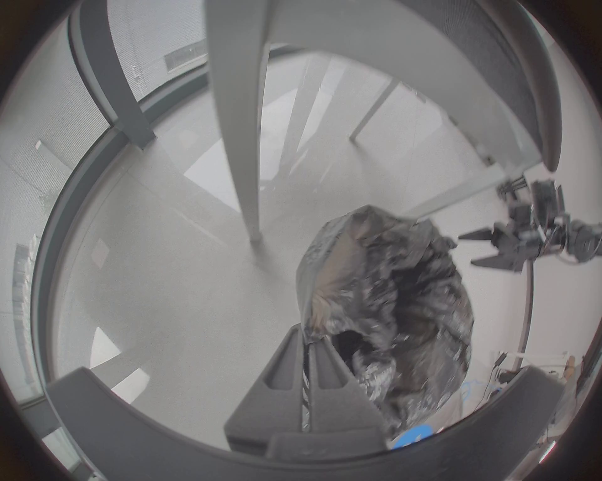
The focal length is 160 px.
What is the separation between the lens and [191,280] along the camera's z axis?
12.16 inches

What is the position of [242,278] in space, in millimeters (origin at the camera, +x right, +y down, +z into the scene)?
(-128, 80, 340)

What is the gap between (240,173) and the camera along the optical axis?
0.418 feet

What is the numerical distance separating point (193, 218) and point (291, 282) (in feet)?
0.901

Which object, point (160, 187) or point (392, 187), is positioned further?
point (392, 187)

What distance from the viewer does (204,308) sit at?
0.303m

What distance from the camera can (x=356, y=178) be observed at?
0.485 meters

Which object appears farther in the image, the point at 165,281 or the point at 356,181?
the point at 356,181

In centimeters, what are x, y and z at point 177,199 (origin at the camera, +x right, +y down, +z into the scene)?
(-30.7, -10.6, 33.7)

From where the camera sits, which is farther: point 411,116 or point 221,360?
point 411,116

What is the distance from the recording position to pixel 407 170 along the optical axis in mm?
566

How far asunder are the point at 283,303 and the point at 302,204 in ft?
0.815

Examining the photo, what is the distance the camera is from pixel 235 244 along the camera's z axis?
0.352m

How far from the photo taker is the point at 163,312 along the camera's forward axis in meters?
0.274

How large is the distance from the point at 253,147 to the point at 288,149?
1.328ft

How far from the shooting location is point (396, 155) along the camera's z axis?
571 millimetres

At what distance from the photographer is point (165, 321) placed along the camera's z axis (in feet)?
0.887

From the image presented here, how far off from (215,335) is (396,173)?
0.758 meters

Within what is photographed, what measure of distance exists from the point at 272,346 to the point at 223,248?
24.8cm

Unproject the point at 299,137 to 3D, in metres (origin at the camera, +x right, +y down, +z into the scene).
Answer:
(-0.004, -0.335, 0.468)

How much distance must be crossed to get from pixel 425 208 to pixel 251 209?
322mm

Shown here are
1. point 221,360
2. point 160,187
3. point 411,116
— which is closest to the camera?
point 221,360

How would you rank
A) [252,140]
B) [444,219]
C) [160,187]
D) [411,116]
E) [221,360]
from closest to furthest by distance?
[252,140] → [221,360] → [160,187] → [444,219] → [411,116]
